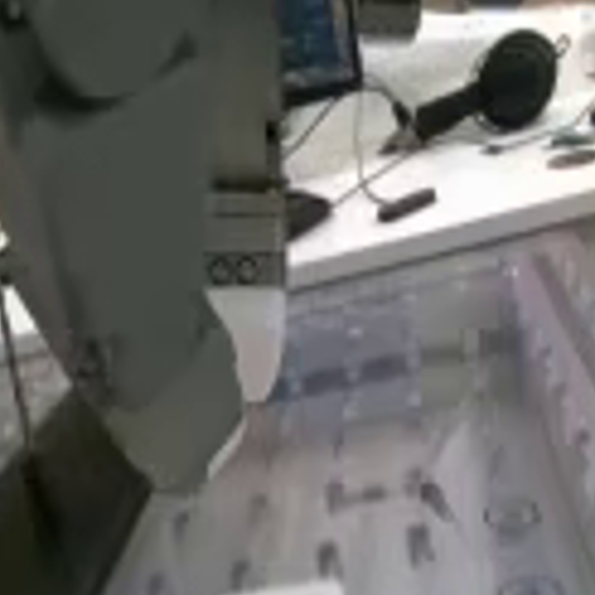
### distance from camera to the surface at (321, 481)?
about 34.6 centimeters

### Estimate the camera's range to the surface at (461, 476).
about 31.5 centimeters

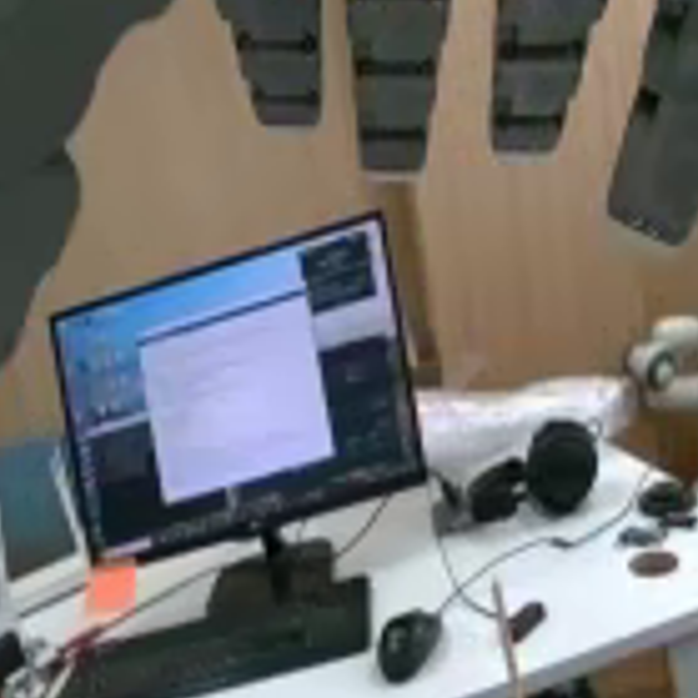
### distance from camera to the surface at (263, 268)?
about 107.3 centimeters

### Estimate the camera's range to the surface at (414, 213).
about 263.0 centimeters

